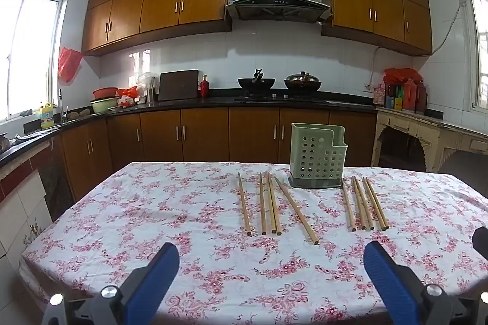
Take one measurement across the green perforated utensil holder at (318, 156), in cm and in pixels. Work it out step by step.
Physical span ~ 13.2 cm
Opposite edges: (290, 155), (345, 158)
Span in the image = sqrt((345 - 290)**2 + (158 - 155)**2) = 55 px
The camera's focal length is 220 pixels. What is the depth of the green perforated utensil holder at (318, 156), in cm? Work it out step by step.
Distance = focal length * physical span / span in the image = 220 * 13.2 / 55 = 52.8 cm
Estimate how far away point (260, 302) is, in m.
0.230
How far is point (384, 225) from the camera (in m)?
0.374
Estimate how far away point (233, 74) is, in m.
1.962
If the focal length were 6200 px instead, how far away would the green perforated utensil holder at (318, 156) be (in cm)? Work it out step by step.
Distance = focal length * physical span / span in the image = 6200 * 13.2 / 55 = 1488.0 cm
